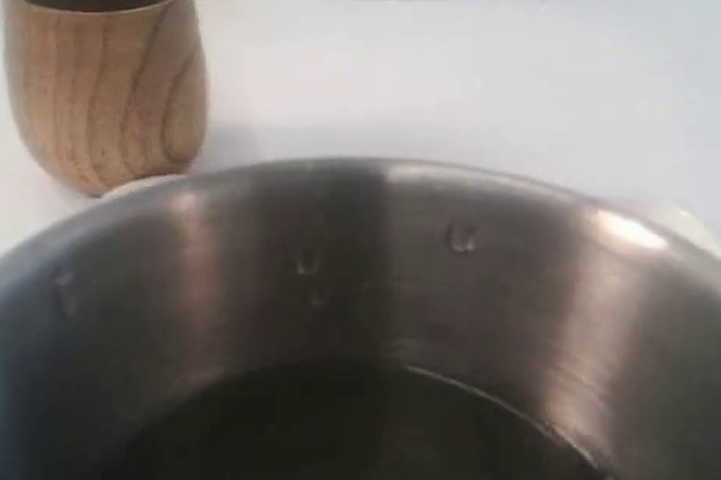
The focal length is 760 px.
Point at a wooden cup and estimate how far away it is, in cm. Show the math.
Location: (104, 76)
Edge pixels: (6, 86), (205, 86)
Apparent size = 205 - 6 = 199 px
Real size ~ 7.3 cm
Distance = focal length * real size / apparent size = 760 * 7.3 / 199 = 27.9 cm
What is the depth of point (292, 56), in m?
0.441
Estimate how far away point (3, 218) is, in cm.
31.8
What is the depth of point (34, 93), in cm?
28.3
